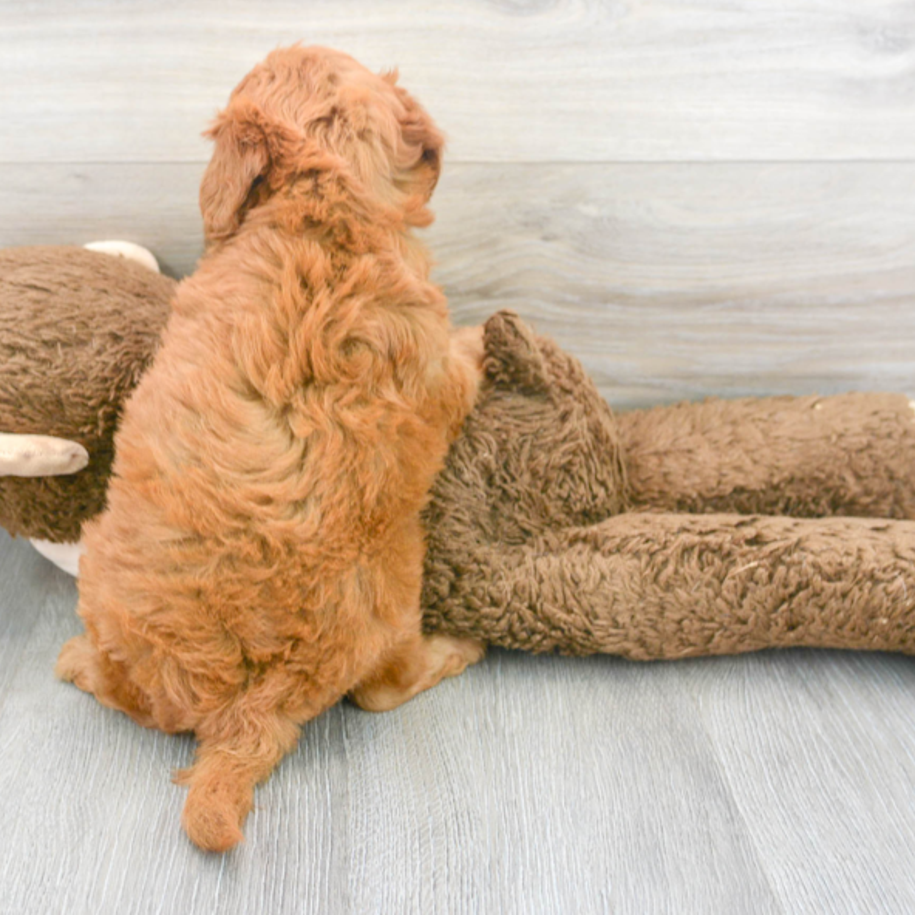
Query: how wide is the red puppy @ (280,442), more than 6 cm?
Result: Yep.
Query: Figure out the length of the red puppy @ (280,442). (Unit: centimeters) Just the number.
Result: 35.0
Query: please estimate depth for the red puppy @ (280,442)
(Unit: centimeters) Just the number.
Result: 48.9
